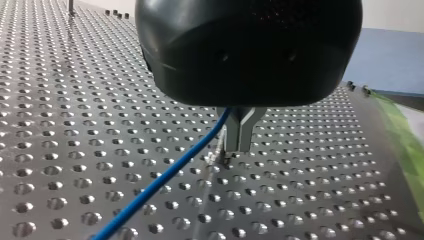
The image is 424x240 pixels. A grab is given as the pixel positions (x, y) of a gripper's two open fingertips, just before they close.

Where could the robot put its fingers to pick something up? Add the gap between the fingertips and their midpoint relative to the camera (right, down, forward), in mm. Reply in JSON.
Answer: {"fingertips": [[154, 160], [197, 184]], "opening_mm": 35, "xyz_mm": [-26, 27, 196]}

